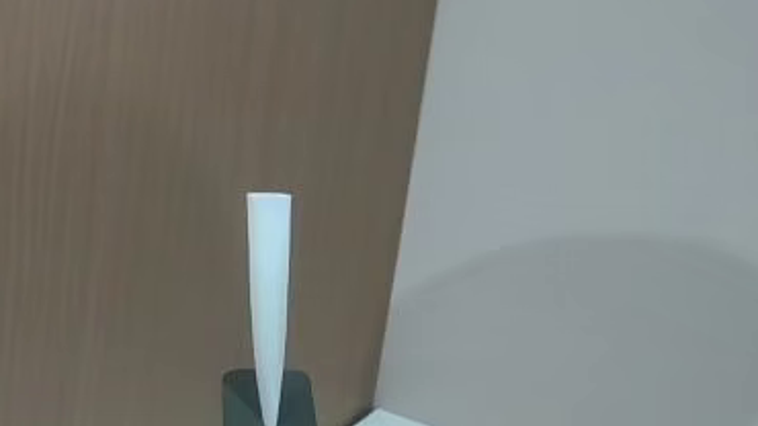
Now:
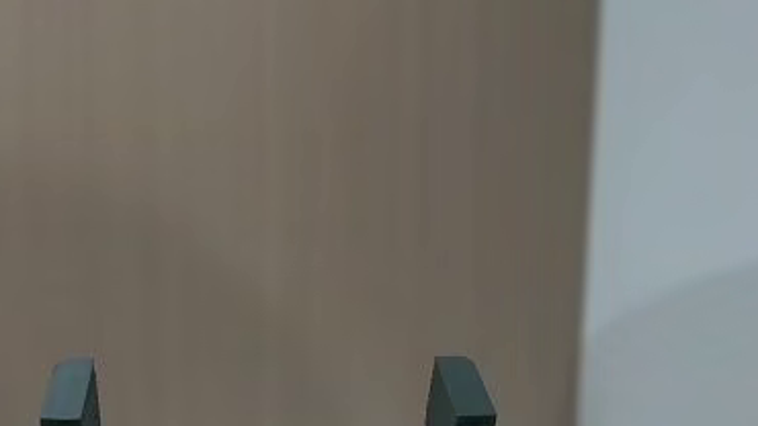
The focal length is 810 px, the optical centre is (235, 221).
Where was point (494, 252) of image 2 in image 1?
[321, 212]
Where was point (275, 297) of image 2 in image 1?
[98, 252]
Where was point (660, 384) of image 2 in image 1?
[454, 352]
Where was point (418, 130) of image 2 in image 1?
[266, 69]
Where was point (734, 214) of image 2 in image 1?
[541, 190]
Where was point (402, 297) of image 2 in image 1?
[231, 257]
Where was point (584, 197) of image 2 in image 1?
[403, 161]
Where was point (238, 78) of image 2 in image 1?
out of view
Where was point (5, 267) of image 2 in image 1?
out of view
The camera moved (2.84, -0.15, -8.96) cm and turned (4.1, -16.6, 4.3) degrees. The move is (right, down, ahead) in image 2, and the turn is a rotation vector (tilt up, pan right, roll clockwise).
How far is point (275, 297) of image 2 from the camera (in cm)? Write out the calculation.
Match in image 1: (98, 252)
Lens distortion: small
Corrected for the turn = (98, 252) rotated by (-4.1, 16.6, -4.3) degrees = (339, 312)
Parallax in x = 339 - 275 = 64 px
Pixels from centre = 339 - 235 = 104 px
Depth = (focal length * move right - pixels from centre * move ahead) / parallax = (810 * 2.84 - 104 * (-8.96)) / 64 = (2300.4 - (-931.84)) / 64 = 3232.24 / 64 = 50.5 cm
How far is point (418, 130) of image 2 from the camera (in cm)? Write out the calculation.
Match in image 1: (266, 69)
Lens distortion: small
Corrected for the turn = (266, 69) rotated by (-4.1, 16.6, -4.3) degrees = (499, 111)
Parallax in x = 499 - 418 = 81 px
Pixels from centre = 499 - 235 = 264 px
Depth = (focal length * move right - pixels from centre * move ahead) / parallax = (810 * 2.84 - 264 * (-8.96)) / 81 = (2300.4 - (-2365.44)) / 81 = 4665.84 / 81 = 57.6 cm
